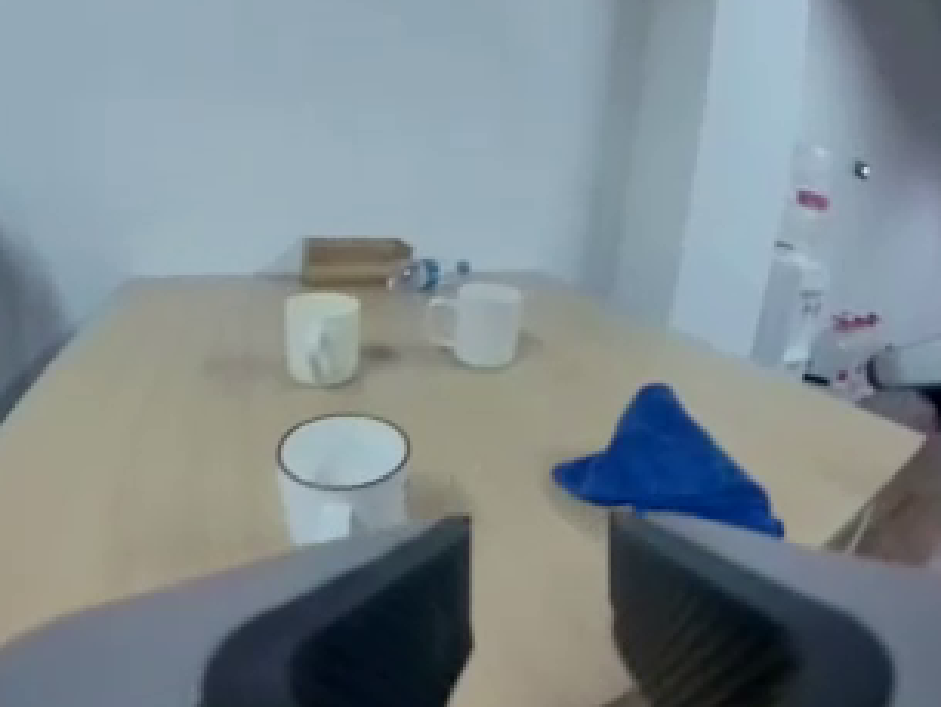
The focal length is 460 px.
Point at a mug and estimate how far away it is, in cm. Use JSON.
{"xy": [476, 322], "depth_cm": 59.7}
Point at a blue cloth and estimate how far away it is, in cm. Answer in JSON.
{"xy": [661, 464], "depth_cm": 36.2}
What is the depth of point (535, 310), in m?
0.901
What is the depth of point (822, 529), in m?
0.332
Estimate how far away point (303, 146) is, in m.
0.922
